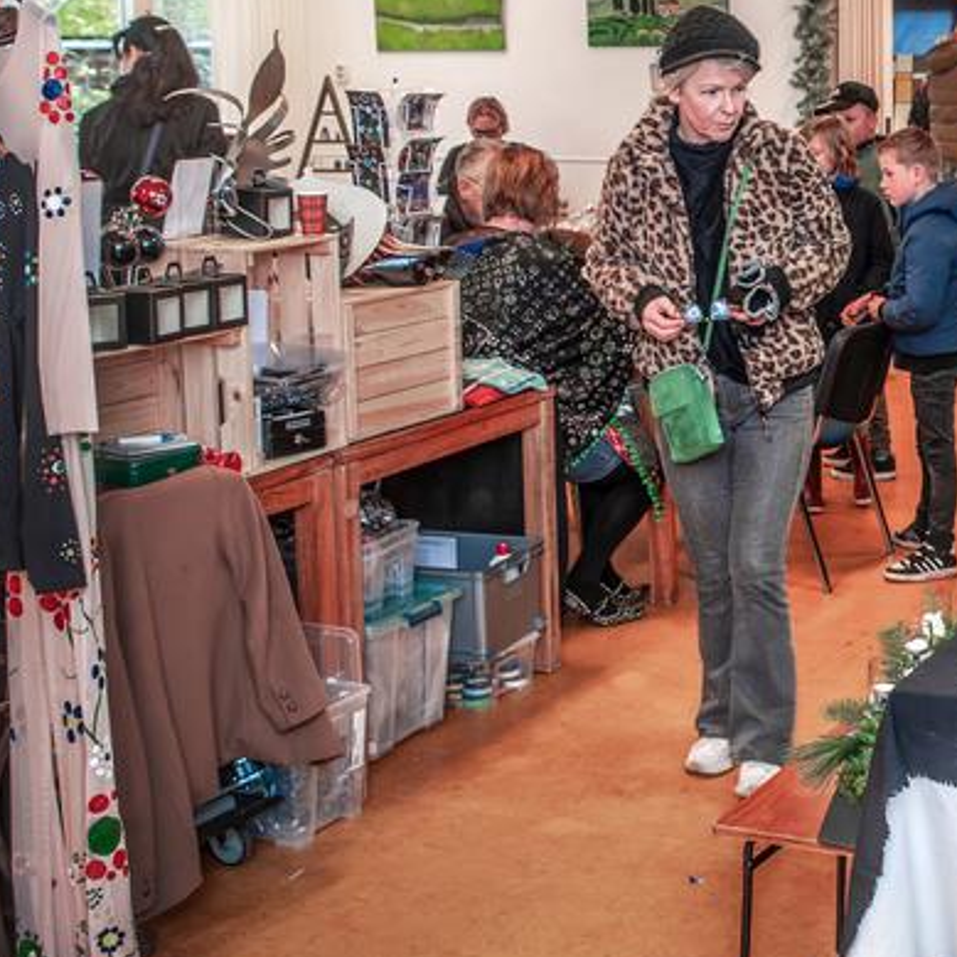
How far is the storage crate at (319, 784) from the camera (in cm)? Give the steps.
Opposite edges: (363, 681), (290, 849)
Actual size: about 39.7 cm
Size in pixels = sqrt((363 - 290)^2 + (849 - 681)^2) = 183 px
Focal length: about 1970 px
Depth = focal length * actual size / size in pixels = 1970 * 39.7 / 183 = 427.4 cm
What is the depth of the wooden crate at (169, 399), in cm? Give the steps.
Opposite edges: (97, 399), (256, 400)
Actual size: about 33.2 cm
Size in pixels = sqrt((256 - 97)^2 + (400 - 399)^2) = 159 px
Depth = focal length * actual size / size in pixels = 1970 * 33.2 / 159 = 411.3 cm
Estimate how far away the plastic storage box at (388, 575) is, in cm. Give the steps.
Opposite edges: (390, 520), (390, 615)
Actual size: about 22.9 cm
Size in pixels = 615 - 520 = 95 px
Depth = focal length * actual size / size in pixels = 1970 * 22.9 / 95 = 474.9 cm
